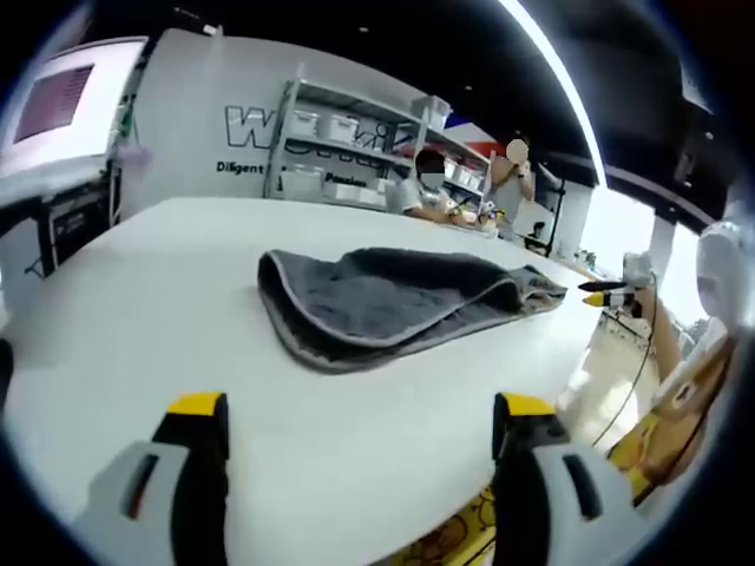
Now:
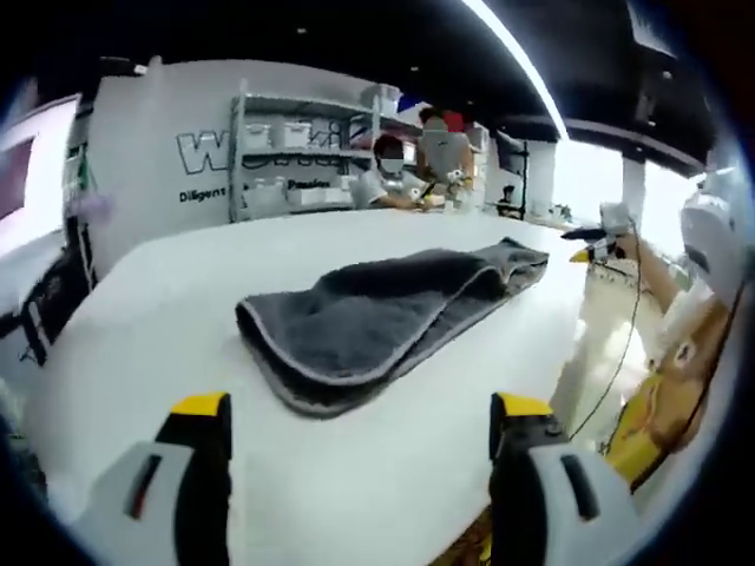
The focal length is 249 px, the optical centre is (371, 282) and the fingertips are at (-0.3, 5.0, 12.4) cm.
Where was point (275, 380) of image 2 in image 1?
[284, 328]
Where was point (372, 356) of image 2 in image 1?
[384, 327]
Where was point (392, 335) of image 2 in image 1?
[407, 315]
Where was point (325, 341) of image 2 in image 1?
[341, 303]
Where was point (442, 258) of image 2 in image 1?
[468, 262]
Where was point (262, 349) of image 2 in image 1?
[277, 299]
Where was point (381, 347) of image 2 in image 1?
[395, 322]
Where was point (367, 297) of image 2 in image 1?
[389, 280]
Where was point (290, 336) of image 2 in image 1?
[309, 292]
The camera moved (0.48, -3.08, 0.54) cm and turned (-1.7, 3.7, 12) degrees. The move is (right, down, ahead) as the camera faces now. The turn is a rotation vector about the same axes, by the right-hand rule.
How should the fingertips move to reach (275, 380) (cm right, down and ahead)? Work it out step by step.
Match in image 1: (284, 328)
Lens distortion: too large to triangulate
Estimated depth ≈ 16.8 cm
Right of the camera ≈ -7.3 cm
Down from the camera ≈ 7.4 cm
Offset = (right, down, depth) − fingertips = (-7.3, 7.4, 16.8) − (-0.3, 5.0, 12.4) = (-7.0, 2.4, 4.4) cm
Would the fingertips close on that exact spot? no
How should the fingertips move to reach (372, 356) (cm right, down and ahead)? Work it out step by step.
Match in image 1: (384, 327)
Lens distortion: small
Without the rotation = (384, 327) rotated by (1.7, -3.7, -12) degrees = (376, 317)
Disparity in y = 317 − 356 = -39 px
Pixels from centre = 317 − 282 = 35 px
Depth = (focal length × move down − pixels from centre × move ahead) / disparity = (249 × (-3.08) − 35 × 0.54) / (-39) = (-766.92 − 18.9) / (-39) = -785.82 / (-39) = 20.1 cm
Right of the camera ≈ 0.0 cm
Down from the camera ≈ 6.2 cm
Offset = (right, down, depth) − fingertips = (0.0, 6.2, 20.1) − (-0.3, 5.0, 12.4) = (0.3, 1.2, 7.7) cm
Would the fingertips close on that exact spot? no
